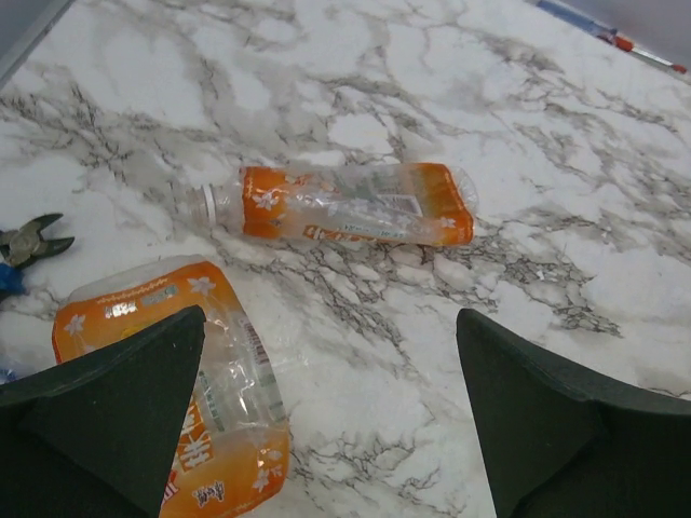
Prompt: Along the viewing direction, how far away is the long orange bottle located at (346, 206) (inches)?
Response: It's 11.3 in away.

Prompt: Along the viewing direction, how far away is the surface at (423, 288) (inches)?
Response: It's 13.7 in away.

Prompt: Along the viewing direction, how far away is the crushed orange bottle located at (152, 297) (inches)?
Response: It's 9.2 in away.

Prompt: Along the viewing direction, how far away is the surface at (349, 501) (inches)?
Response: It's 11.5 in away.

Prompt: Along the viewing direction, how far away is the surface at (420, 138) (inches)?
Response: It's 15.2 in away.

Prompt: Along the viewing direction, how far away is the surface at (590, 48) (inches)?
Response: It's 18.3 in away.

